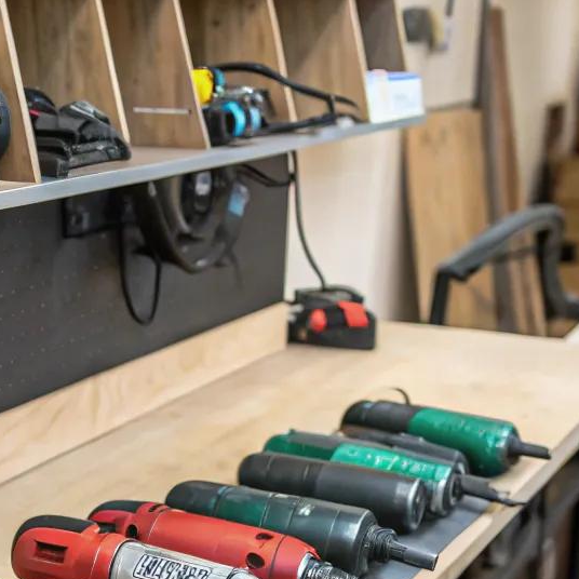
Operator: Length of the teal power tool near (303, 522)?
Robot: 27 cm
